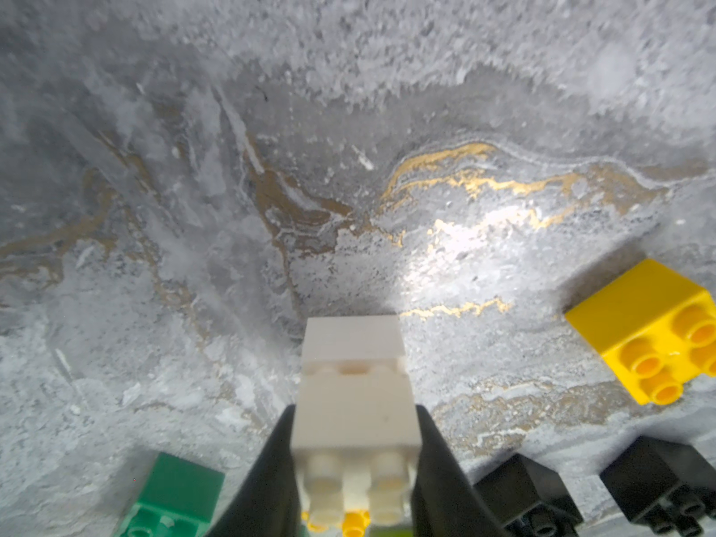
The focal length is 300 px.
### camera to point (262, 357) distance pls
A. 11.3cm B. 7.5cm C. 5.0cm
A

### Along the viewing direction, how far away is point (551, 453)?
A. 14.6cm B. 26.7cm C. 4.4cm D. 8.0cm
A

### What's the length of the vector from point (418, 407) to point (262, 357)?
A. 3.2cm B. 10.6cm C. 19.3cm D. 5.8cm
D

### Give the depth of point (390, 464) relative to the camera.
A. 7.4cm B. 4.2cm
A

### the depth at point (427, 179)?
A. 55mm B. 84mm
B

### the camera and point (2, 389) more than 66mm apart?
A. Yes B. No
A

